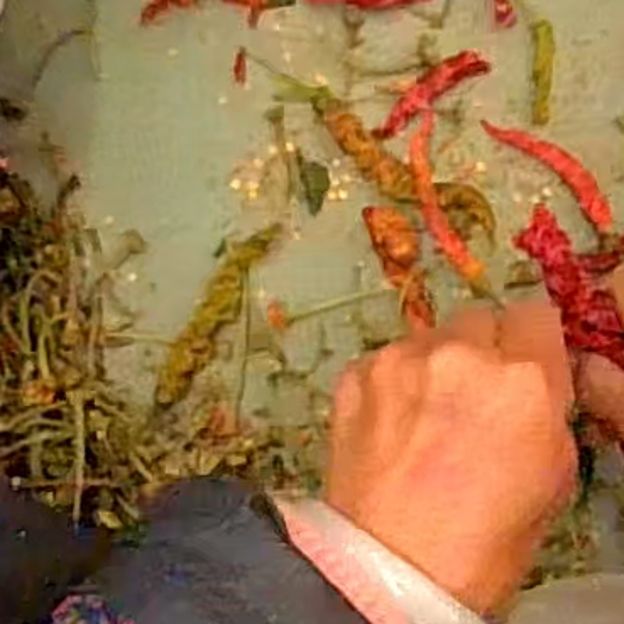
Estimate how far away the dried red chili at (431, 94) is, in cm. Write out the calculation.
Endpoints: (372, 131), (481, 55)
Physical size ≈ 5.4 cm
Apparent size = √((481 - 372)² + (131 - 55)²) = 133 px
Focal length ≈ 1010 px
Depth = focal length · physical size / apparent size = 1010 · 5.4 / 133 = 41.0 cm
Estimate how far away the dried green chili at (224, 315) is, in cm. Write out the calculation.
Endpoints: (269, 225), (165, 408)
Physical size ≈ 8.5 cm
Apparent size = √((269 - 165)² + (408 - 225)²) = 210 px
Depth = focal length · physical size / apparent size = 1010 · 8.5 / 210 = 40.9 cm
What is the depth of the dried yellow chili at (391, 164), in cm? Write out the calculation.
Endpoints: (287, 91), (493, 228)
Physical size ≈ 9.9 cm
Apparent size = √((493 - 287)² + (228 - 91)²) = 247 px
Depth = focal length · physical size / apparent size = 1010 · 9.9 / 247 = 40.5 cm
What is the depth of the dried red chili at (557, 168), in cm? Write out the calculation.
Endpoints: (486, 122), (610, 232)
Physical size ≈ 6.8 cm
Apparent size = √((610 - 486)² + (232 - 122)²) = 166 px
Depth = focal length · physical size / apparent size = 1010 · 6.8 / 166 = 41.4 cm
